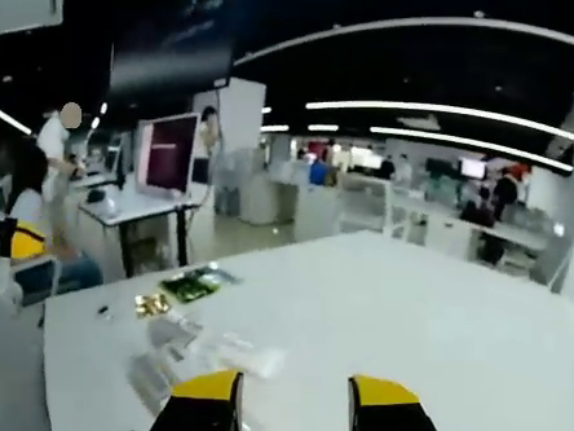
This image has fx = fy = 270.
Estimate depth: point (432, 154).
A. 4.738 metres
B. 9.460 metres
A
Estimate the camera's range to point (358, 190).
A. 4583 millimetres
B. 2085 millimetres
B
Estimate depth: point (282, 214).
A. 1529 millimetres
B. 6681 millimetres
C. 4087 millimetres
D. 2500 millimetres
C
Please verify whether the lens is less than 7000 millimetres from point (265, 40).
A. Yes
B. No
A
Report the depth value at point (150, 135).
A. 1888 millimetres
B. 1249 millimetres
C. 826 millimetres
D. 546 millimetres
C
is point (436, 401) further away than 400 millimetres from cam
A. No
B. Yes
A
